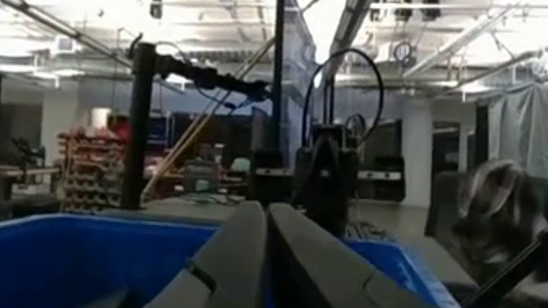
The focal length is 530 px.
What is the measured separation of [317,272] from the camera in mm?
75

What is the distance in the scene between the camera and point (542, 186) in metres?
2.262

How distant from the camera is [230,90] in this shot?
4.632 ft

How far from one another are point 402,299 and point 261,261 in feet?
0.067

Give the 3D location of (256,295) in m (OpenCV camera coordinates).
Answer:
(-0.002, 0.018, 0.069)

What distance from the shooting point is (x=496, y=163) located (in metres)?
2.322

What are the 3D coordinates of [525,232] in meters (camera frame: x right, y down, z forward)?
(0.949, 0.295, 2.124)

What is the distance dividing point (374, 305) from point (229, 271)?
0.065 ft

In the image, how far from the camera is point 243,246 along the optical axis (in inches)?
3.26

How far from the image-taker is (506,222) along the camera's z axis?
2.169m

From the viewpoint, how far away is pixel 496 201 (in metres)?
2.239

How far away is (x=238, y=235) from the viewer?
0.088 meters

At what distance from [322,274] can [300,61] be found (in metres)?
1.328

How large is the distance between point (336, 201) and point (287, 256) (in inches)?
25.65

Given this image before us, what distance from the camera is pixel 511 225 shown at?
2.159 meters

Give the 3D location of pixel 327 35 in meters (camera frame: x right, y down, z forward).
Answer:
(0.505, -1.171, 5.224)
